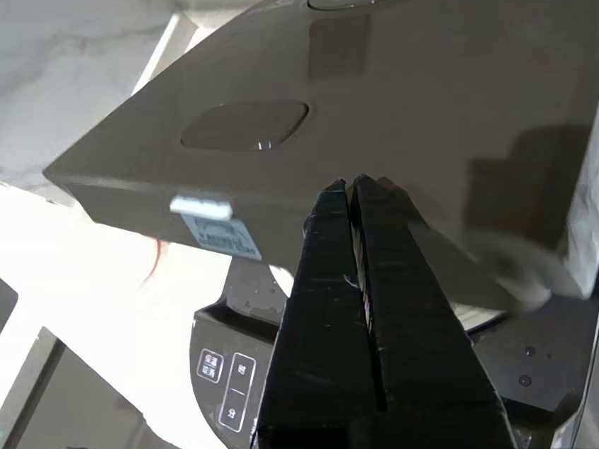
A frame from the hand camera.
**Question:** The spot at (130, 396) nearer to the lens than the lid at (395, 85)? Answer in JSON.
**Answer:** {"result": false}

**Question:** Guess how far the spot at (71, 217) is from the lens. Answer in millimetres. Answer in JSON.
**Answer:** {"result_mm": 804}

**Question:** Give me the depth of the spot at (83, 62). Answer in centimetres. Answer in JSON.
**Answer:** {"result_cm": 72}

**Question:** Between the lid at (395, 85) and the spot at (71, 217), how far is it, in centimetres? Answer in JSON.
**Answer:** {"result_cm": 75}

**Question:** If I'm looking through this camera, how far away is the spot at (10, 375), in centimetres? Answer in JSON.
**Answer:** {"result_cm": 76}

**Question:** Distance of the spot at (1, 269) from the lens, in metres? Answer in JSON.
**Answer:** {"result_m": 0.88}

